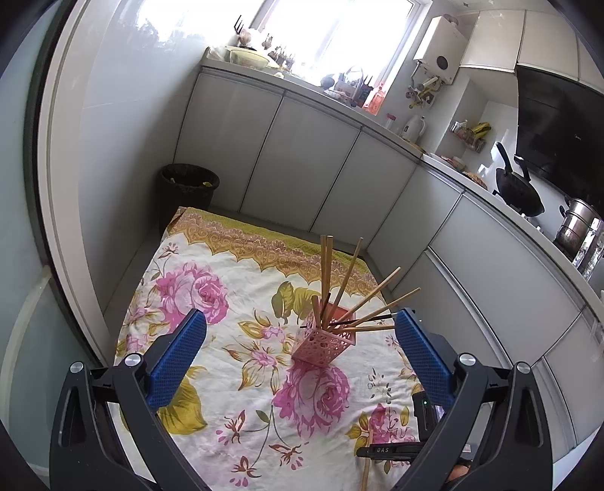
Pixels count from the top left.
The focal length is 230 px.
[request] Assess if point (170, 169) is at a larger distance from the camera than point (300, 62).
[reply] Nope.
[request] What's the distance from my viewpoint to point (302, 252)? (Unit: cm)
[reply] 65.3
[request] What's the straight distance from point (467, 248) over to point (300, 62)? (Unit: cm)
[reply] 148.8
